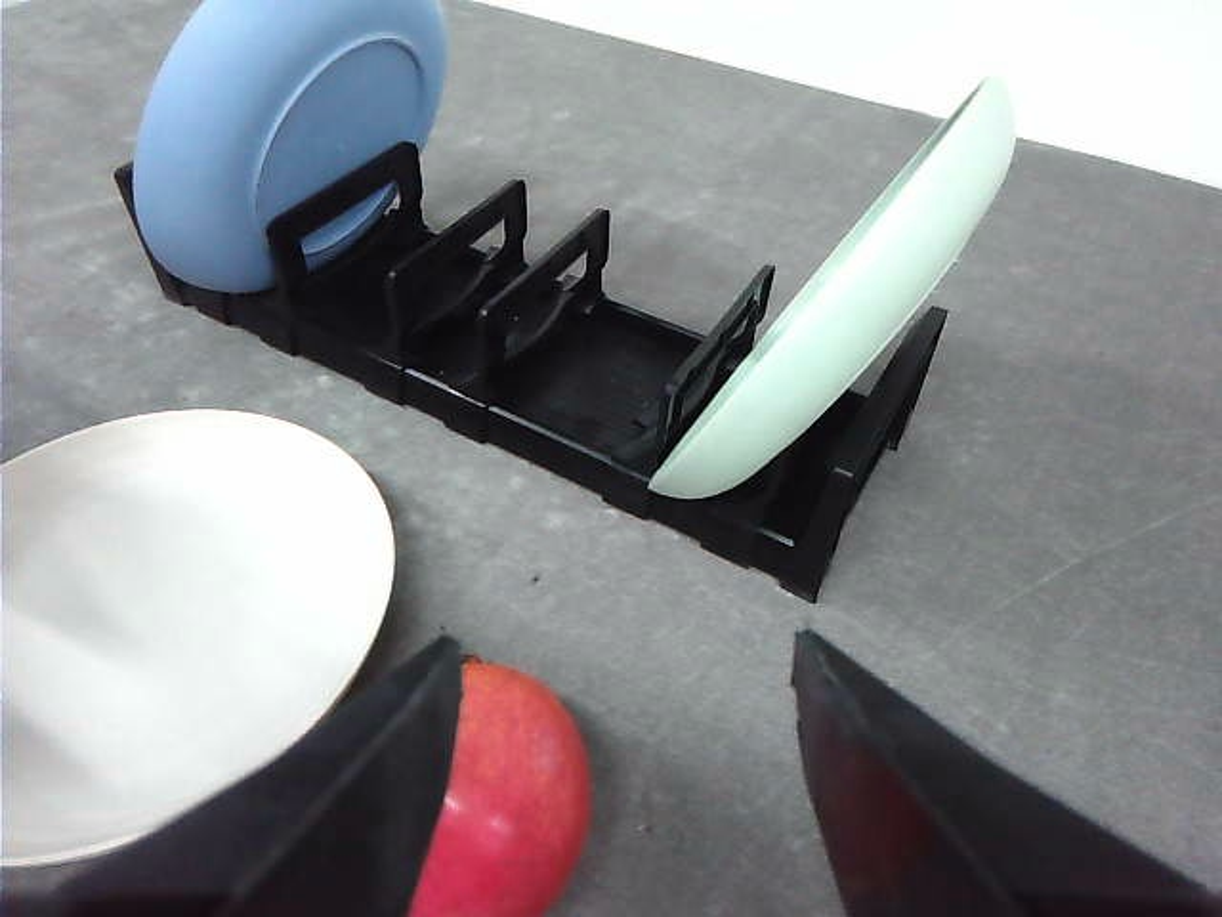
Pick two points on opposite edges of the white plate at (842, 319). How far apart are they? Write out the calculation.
Real size ≈ 16.0 cm
Edges: (694, 498), (1011, 115)
Size in the image = sqrt((1011 - 694)^2 + (498 - 115)^2) = 497 px
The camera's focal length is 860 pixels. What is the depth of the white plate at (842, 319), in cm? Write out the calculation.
Distance from the camera = focal length * real size / size in the image = 860 * 16.0 / 497 = 27.7 cm
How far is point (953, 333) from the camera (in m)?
0.49
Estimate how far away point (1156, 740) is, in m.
0.33
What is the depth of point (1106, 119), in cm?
62.6
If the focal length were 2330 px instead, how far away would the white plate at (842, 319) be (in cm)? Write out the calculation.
Distance from the camera = focal length * real size / size in the image = 2330 * 16.0 / 497 = 75.0 cm
